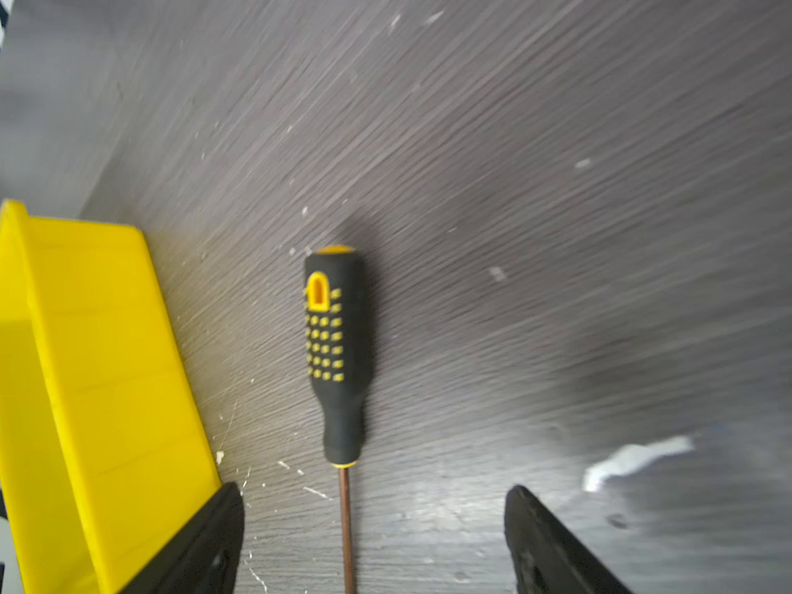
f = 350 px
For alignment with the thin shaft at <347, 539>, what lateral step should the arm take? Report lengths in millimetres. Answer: 16 millimetres left
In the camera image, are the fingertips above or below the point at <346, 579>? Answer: above
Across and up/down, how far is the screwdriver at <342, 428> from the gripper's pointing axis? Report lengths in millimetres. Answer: 17 millimetres left, 34 millimetres down
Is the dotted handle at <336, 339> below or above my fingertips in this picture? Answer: above
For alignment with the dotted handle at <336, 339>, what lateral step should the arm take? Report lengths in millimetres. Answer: 17 millimetres left
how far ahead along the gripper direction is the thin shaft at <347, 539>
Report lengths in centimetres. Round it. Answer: roughly 5 centimetres
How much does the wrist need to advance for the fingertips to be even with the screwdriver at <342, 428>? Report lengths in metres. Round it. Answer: roughly 0.06 metres
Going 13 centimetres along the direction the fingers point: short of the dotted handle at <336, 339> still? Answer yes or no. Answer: no
